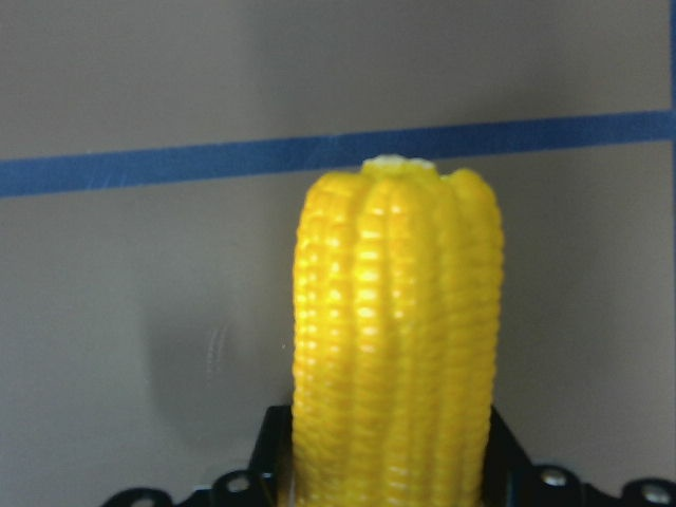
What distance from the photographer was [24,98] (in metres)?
0.13

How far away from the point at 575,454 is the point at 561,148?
4.14 inches

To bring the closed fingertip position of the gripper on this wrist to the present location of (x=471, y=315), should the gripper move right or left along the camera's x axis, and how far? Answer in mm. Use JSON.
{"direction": "right", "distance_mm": 17}

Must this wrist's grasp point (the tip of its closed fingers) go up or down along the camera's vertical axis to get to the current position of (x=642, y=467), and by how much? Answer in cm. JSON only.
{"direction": "down", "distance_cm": 1.9}

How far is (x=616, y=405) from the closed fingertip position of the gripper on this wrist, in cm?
8.4

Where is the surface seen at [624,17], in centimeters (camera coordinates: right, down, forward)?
(9.0, -7.5, 15.4)

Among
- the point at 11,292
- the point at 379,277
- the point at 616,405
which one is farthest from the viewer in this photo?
the point at 616,405

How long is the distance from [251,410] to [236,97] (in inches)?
3.67

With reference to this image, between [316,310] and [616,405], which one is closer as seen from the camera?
[316,310]

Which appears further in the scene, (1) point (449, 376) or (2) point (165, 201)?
(2) point (165, 201)

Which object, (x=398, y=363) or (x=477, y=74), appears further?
(x=477, y=74)

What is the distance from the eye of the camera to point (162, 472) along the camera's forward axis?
0.485ft

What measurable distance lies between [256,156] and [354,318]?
61 mm

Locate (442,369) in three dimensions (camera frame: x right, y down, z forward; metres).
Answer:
(0.023, 0.026, 0.111)

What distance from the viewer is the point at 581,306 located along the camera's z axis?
6.44 inches

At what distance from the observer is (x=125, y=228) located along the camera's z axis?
0.14 meters

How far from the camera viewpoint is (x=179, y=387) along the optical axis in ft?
0.48

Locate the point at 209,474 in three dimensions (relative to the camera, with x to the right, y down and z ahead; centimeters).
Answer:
(-4.1, 6.8, 15.0)

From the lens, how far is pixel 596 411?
169 millimetres

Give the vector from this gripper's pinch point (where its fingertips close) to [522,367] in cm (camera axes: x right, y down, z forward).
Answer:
(4.8, -2.0, 0.2)

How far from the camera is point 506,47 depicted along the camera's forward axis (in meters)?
0.15

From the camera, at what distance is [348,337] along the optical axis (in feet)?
0.35

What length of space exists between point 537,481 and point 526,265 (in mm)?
70

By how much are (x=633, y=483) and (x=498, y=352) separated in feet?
0.20

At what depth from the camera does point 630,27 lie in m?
0.15

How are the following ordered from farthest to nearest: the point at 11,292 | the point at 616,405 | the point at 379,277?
the point at 616,405, the point at 11,292, the point at 379,277

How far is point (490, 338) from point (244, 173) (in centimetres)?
8.1
